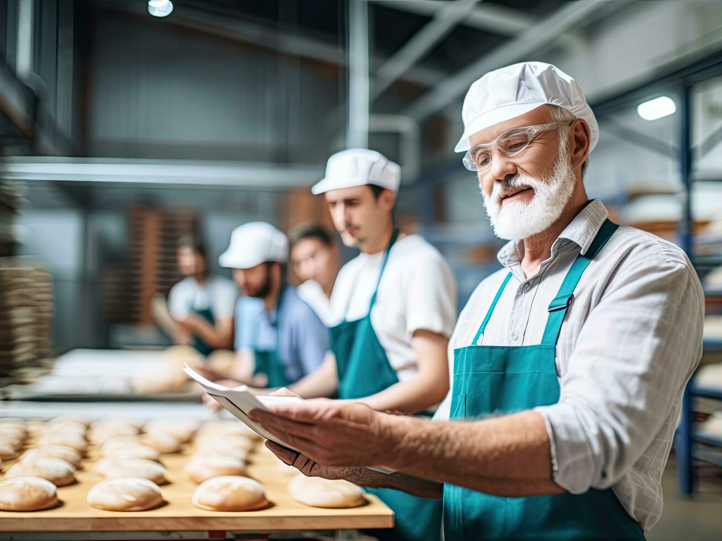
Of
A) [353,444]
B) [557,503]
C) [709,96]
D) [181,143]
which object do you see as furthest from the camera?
[709,96]

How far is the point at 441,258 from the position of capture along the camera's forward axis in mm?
1989

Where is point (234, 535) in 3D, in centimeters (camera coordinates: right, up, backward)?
(-29, -61, -152)

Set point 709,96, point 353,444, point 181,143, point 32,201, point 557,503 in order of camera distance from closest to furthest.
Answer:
point 353,444, point 557,503, point 32,201, point 181,143, point 709,96

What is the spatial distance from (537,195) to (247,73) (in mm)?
2962

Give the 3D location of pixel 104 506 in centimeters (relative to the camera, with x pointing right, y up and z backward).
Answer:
(-58, -53, -150)

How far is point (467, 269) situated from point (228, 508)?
19.6ft

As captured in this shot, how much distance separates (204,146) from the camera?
5.32 m

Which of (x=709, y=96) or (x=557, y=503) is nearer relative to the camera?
(x=557, y=503)

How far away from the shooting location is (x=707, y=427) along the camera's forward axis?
4465mm

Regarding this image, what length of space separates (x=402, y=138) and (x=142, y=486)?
7473mm

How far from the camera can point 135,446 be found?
2090 millimetres

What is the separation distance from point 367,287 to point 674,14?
5.01 meters

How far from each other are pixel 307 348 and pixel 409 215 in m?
5.25

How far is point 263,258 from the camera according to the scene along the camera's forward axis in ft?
10.4

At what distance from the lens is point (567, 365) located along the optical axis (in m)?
1.09

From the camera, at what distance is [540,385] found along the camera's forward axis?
1105 mm

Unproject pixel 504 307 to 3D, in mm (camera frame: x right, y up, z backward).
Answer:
(286, -74, -1305)

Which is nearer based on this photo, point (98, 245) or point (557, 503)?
point (557, 503)

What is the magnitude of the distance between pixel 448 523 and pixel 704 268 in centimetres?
413

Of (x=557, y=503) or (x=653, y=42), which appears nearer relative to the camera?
(x=557, y=503)

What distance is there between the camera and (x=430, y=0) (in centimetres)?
595

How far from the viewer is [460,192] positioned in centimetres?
842
